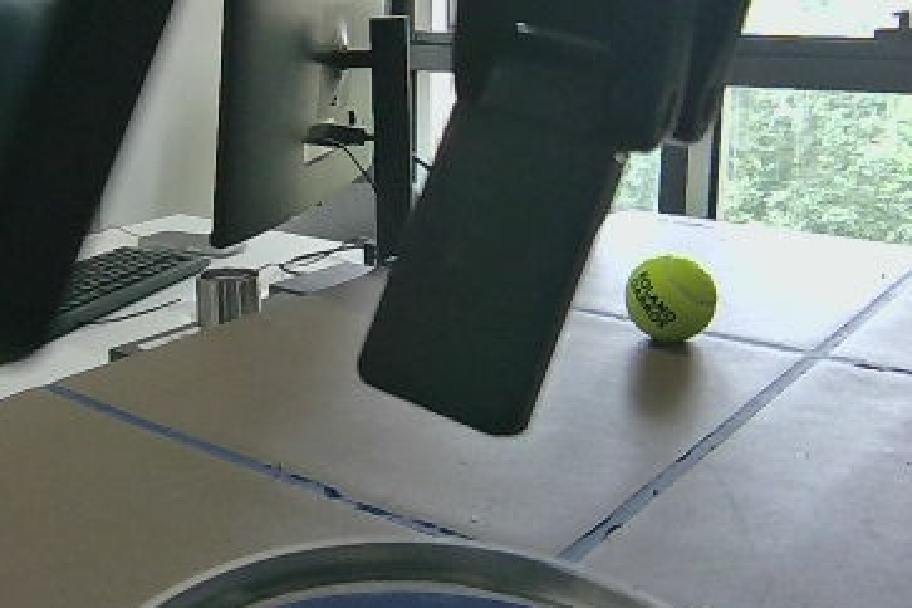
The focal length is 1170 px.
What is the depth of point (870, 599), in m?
0.533
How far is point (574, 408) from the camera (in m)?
0.773
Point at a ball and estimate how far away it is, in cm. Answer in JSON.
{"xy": [669, 287], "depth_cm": 87.4}
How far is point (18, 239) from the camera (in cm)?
14.1
